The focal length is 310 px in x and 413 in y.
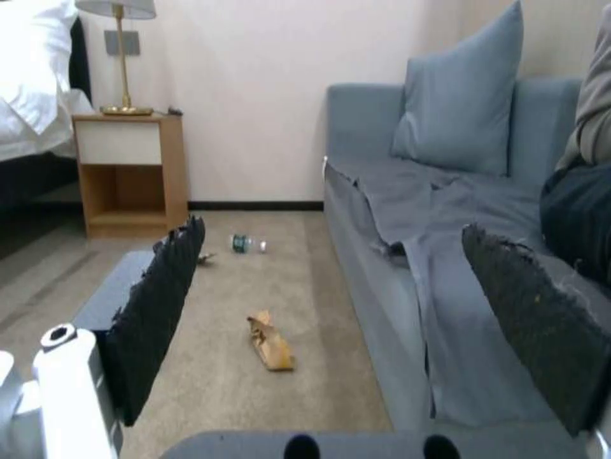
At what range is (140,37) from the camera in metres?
1.70

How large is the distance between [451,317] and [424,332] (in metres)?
0.04

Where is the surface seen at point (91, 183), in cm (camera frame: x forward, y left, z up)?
(150.8, 105.4, 17.4)

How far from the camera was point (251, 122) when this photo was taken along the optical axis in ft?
6.03

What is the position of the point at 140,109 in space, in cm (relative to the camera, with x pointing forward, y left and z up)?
(148.8, 80.4, 44.0)

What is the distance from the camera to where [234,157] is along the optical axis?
6.146 ft

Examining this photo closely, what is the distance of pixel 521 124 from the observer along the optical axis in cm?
114.4

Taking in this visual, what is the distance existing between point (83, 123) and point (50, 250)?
45.3 centimetres

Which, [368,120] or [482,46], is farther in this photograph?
[368,120]

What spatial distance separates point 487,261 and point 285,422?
0.67m

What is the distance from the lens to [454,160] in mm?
1320

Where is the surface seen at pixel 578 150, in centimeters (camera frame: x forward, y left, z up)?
(64.1, -56.6, 12.6)

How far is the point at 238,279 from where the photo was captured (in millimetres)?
1232

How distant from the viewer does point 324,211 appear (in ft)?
6.15

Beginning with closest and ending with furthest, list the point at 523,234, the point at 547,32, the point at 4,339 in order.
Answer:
1. the point at 523,234
2. the point at 4,339
3. the point at 547,32

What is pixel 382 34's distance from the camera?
178.1 cm

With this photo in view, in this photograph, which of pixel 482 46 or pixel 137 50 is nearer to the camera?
pixel 482 46

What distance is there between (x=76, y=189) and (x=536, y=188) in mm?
2273

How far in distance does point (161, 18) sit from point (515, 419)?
197.9 cm

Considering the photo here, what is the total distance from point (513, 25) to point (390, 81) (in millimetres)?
764

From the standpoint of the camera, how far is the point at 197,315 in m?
1.02

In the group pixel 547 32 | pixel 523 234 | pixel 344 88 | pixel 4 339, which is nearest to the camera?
pixel 523 234
